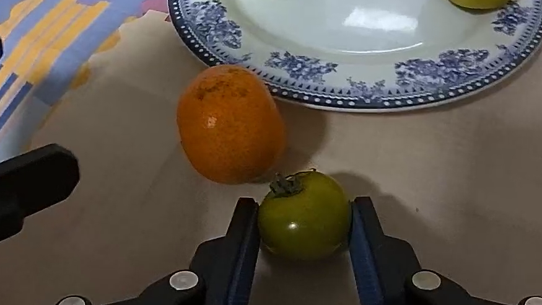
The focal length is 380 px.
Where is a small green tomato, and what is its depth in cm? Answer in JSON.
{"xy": [305, 225], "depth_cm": 10.0}
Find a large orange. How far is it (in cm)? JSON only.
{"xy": [230, 123], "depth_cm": 11.5}
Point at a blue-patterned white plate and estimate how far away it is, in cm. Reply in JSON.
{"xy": [360, 45], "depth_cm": 17.3}
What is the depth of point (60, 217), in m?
0.139
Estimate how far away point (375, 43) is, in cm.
17.3
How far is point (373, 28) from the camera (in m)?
0.180
